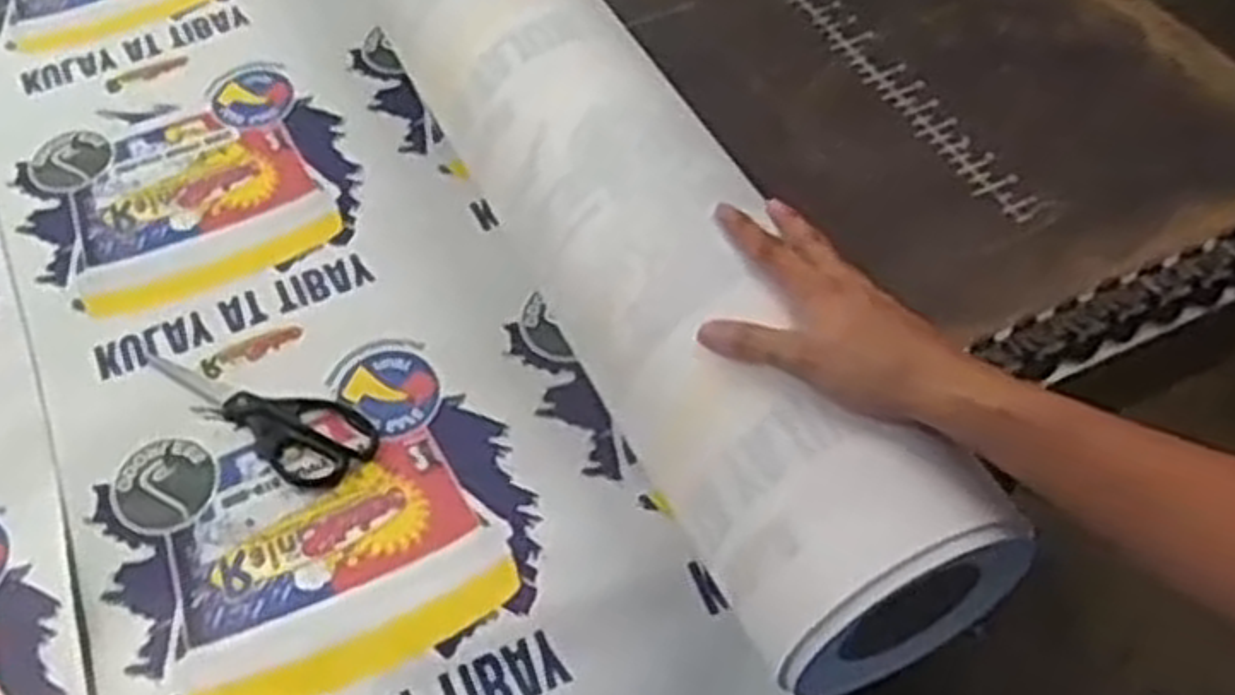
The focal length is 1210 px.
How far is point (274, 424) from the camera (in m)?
0.887
